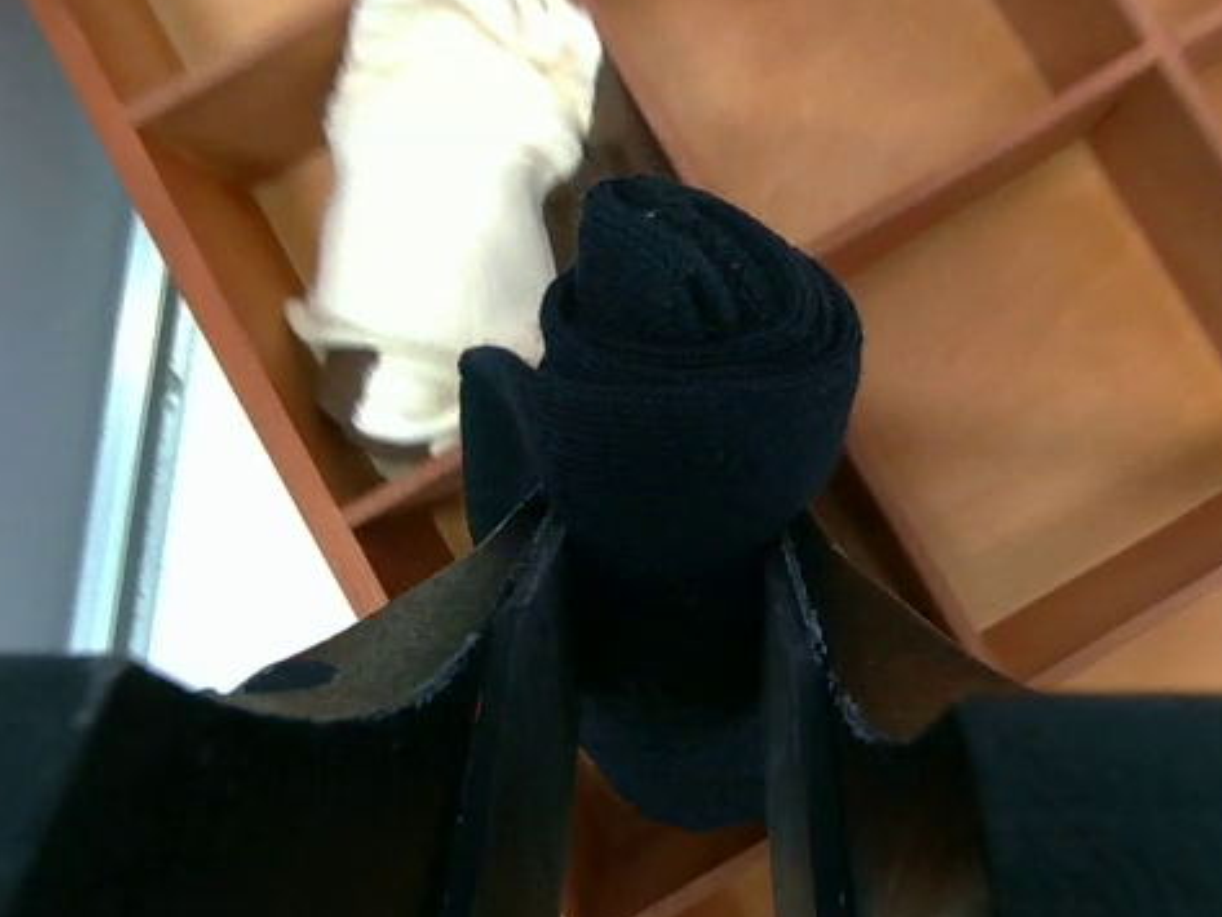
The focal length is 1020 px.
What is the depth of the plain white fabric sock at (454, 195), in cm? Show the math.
Actual span ≈ 3.8 cm
Edge pixels: (333, 170), (540, 214)
Apparent span = √((540 − 333)² + (214 − 170)²) = 212 px
Depth = focal length × actual span / apparent span = 1020 × 3.8 / 212 = 18.3 cm
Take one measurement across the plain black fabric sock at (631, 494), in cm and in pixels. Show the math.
Actual span ≈ 6.4 cm
Edge pixels: (586, 698), (699, 194)
Apparent span = √((699 − 586)² + (698 − 194)²) = 517 px
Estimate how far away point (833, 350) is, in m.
0.114
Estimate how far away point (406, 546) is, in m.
0.193
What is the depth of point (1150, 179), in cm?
20.4
